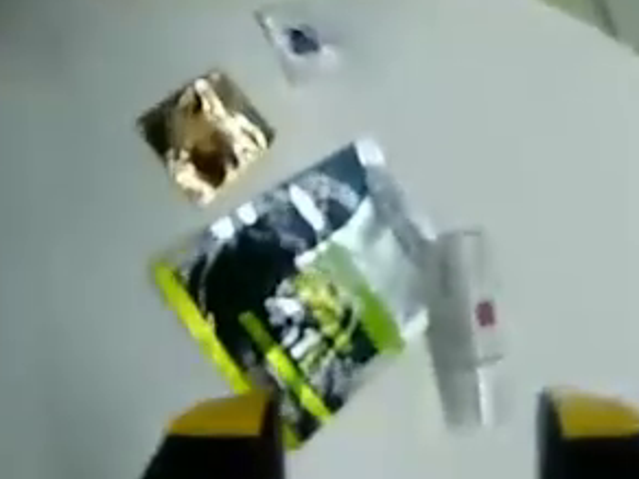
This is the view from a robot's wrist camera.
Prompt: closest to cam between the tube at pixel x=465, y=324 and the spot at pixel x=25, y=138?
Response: spot at pixel x=25, y=138

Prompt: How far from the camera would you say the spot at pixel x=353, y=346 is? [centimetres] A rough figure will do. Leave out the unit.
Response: 25

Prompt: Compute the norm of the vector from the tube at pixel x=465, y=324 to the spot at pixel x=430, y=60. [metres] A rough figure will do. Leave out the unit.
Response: 0.21

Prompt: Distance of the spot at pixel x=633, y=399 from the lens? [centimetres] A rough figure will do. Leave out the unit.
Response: 34

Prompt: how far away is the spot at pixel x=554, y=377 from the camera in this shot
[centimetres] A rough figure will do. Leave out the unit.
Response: 31

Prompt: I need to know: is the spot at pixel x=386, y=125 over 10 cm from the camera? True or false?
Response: true

